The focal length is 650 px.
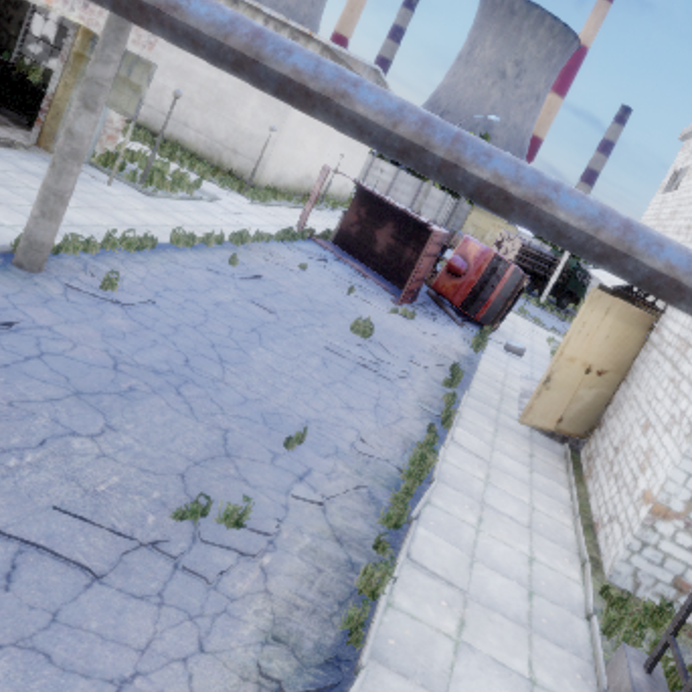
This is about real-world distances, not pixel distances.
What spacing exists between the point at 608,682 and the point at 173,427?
6.88m

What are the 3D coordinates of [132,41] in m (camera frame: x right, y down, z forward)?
(-6.77, -10.06, 22.59)

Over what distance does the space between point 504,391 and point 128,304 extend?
36.7 feet

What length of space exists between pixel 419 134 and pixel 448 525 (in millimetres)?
6669

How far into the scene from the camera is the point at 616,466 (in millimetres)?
13414

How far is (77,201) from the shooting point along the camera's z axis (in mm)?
18391

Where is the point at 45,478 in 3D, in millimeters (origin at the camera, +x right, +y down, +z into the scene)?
(-3196, 1439, 7923)

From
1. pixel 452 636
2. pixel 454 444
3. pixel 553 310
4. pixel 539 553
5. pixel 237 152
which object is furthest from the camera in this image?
pixel 553 310

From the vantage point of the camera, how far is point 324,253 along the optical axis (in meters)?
26.6

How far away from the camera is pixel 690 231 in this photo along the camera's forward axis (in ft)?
55.3

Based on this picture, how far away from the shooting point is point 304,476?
10.1m

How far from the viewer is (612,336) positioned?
1553 cm

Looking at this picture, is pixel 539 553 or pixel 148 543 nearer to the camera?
pixel 148 543

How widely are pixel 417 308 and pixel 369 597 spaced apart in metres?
17.4

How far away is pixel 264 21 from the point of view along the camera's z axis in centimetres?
3212

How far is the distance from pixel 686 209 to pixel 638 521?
481 inches

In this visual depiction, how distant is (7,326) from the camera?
1055 cm

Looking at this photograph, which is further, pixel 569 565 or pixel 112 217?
pixel 112 217

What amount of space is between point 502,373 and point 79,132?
14.5 m

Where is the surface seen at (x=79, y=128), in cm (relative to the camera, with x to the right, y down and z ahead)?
(-444, -378, 1209)

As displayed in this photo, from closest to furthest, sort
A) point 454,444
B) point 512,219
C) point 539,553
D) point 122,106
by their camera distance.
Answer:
point 512,219 → point 539,553 → point 454,444 → point 122,106

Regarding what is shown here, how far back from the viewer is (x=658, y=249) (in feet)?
18.8
